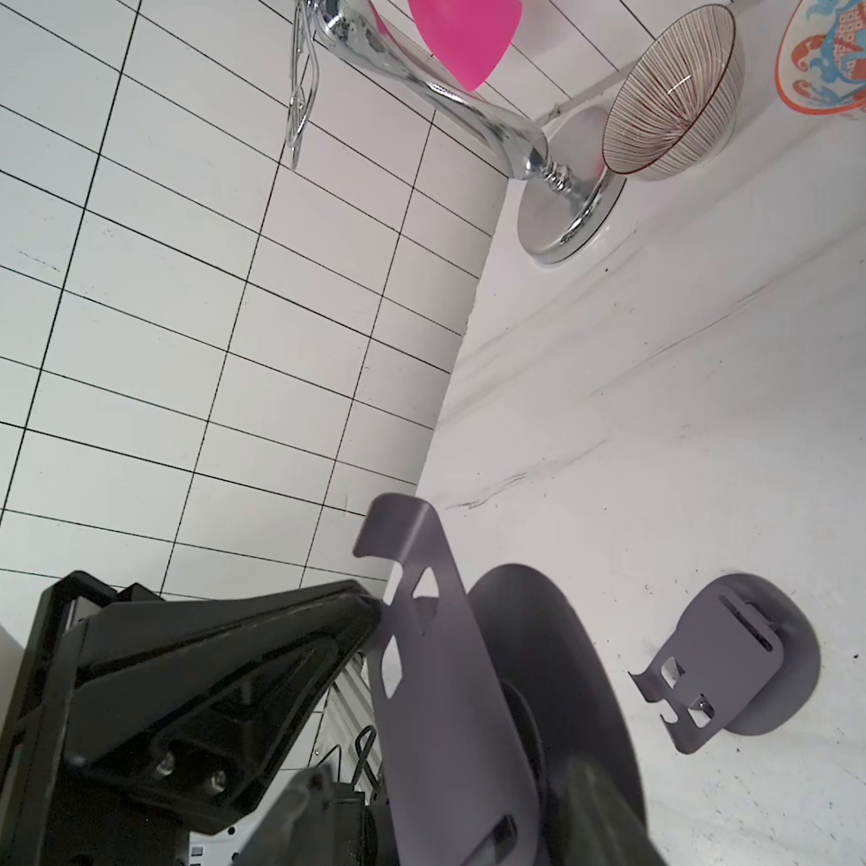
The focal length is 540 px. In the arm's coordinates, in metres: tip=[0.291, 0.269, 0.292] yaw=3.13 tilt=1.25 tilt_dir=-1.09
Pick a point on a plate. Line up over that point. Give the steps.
Plate: at (450, 714)
Going straight down, the gripper lands at: (509, 797)
Gap right in the picture: about -0.019 m
Gap up in the picture: about 0.016 m
Picture right, in the arm's axes = (cos(yaw), sin(yaw)) = (cos(3.13), sin(3.13)) = (-1.000, 0.012)
Picture up, in the arm's axes = (-sin(yaw), cos(yaw)) = (-0.012, -1.000)
Move = gap right * picture right + gap up * picture up = -0.019 * (-1.000, 0.012) + 0.016 * (-0.012, -1.000) = (0.019, -0.016) m
New position = tip + move = (0.291, 0.269) + (0.019, -0.016) = (0.310, 0.253) m
Distance to move = sqrt(0.019^2 + (-0.016)^2) = 0.025 m
Lined up to begin with (within 0.02 m)? 0.025 >= 0.02, so no
